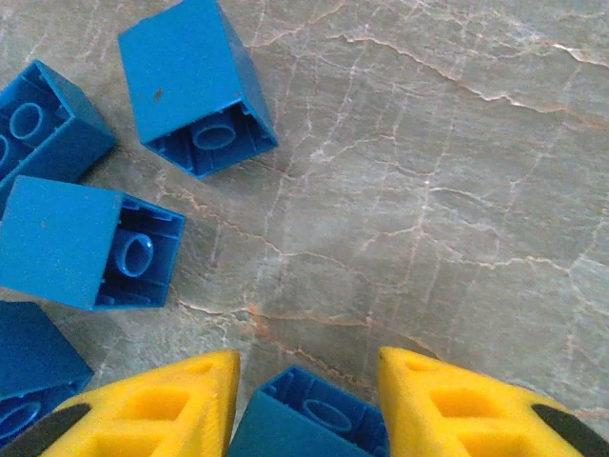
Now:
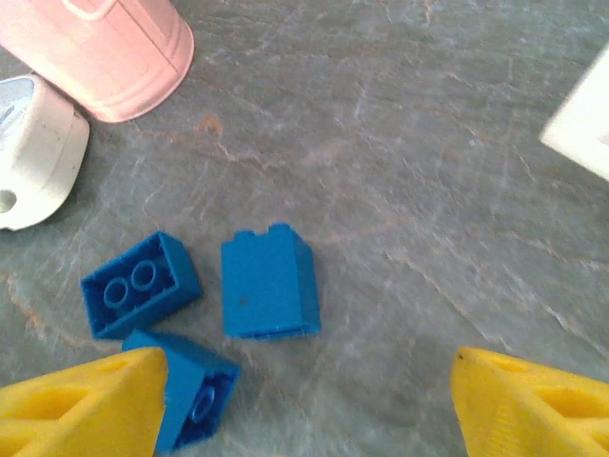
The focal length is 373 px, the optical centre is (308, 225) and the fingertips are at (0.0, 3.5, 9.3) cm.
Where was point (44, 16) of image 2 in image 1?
out of view
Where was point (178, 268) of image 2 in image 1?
[72, 101]
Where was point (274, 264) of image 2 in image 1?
[194, 35]
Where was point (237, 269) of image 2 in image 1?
[144, 58]
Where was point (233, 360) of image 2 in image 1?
[173, 209]
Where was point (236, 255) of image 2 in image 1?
[142, 41]
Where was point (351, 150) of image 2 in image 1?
out of view
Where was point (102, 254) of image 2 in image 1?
out of view
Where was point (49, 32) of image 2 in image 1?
out of view
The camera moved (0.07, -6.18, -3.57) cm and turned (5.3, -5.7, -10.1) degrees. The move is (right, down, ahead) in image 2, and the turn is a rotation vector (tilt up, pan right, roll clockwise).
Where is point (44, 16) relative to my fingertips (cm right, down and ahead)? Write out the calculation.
Same point in image 1: out of view, so can't triangulate
Estimated depth ≈ 17.4 cm
Right of the camera ≈ -12.5 cm
Down from the camera ≈ -9.8 cm
Offset = (right, down, depth) - fingertips = (-12.5, -9.8, 17.4) - (0.0, 3.5, 9.3) = (-12.5, -13.3, 8.1) cm
Would the fingertips close on that exact spot? no
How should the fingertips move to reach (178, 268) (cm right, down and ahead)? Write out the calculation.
Same point in image 1: (72, 101)
Lens distortion: small
With the camera's turn undone = (72, 101) rotated by (-5.3, 5.7, 10.1) degrees = (147, 111)
Disparity in y = 111 - 268 = -157 px
Pixels from centre = 111 - 225 = -114 px
Depth = (focal length × move down - pixels from centre × move ahead) / disparity = (373 × (-6.18) - (-114) × (-3.57)) / (-157) = (-2305.14 - 406.98) / (-157) = -2712.12 / (-157) = 17.3 cm
Right of the camera = (x - centre x) × depth / focal length = (178 - 308) × 17.3 / 373 = -6.0 cm
Down from the camera = (y - centre y) × depth / focal length = (268 - 225) × 17.3 / 373 = 2.0 cm
Offset = (right, down, depth) - fingertips = (-6.0, 2.0, 17.3) - (0.0, 3.5, 9.3) = (-6.0, -1.5, 8.0) cm
Would the fingertips close on that exact spot? no
